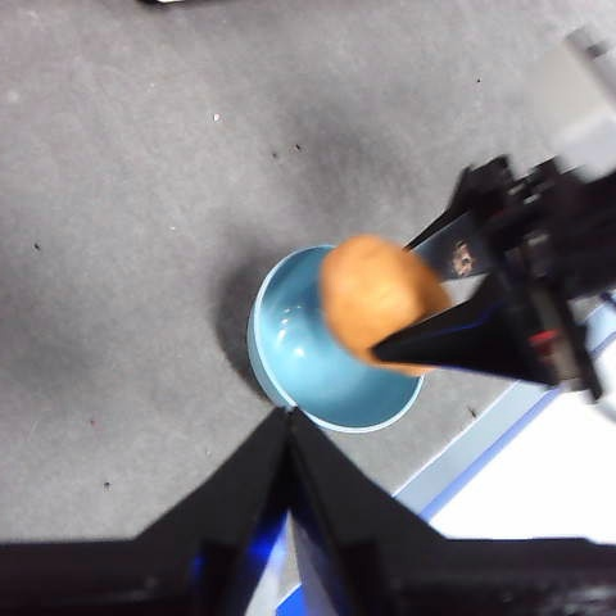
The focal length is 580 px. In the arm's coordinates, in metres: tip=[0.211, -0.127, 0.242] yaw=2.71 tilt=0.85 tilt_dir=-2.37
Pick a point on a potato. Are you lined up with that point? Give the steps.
Potato: at (379, 299)
Going straight down, the gripper lands at: (128, 524)
Gap right in the image ≈ 0.090 m
Gap up in the image ≈ 0.096 m
Image right, in the arm's axes = (cos(yaw), sin(yaw)) = (cos(2.71), sin(2.71)) = (-0.908, 0.418)
Image up, in the arm's axes = (-sin(yaw), cos(yaw)) = (-0.418, -0.908)
Move = gap right × image right + gap up × image up = 0.090 × (-0.908, 0.418) + 0.096 × (-0.418, -0.908) = (-0.122, -0.050) m
Target = tip + move = (0.211, -0.127) + (-0.122, -0.050) = (0.089, -0.177) m
Length of the move = √((-0.122)² + (-0.050)²) = 0.132 m
Lined up (within 0.02 m)? 0.132 ≥ 0.02, so no
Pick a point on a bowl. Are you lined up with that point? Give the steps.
Bowl: at (309, 361)
Going straight down, the gripper lands at: (128, 524)
Gap right in the image ≈ 0.110 m
Gap up in the image ≈ 0.106 m
Image right, in the arm's axes = (cos(yaw), sin(yaw)) = (cos(2.71), sin(2.71)) = (-0.908, 0.418)
Image up, in the arm's axes = (-sin(yaw), cos(yaw)) = (-0.418, -0.908)
Move = gap right × image right + gap up × image up = 0.110 × (-0.908, 0.418) + 0.106 × (-0.418, -0.908) = (-0.144, -0.050) m
Target = tip + move = (0.211, -0.127) + (-0.144, -0.050) = (0.067, -0.177) m
Length of the move = √((-0.144)² + (-0.050)²) = 0.152 m
Lined up (within 0.02 m)? 0.152 ≥ 0.02, so no
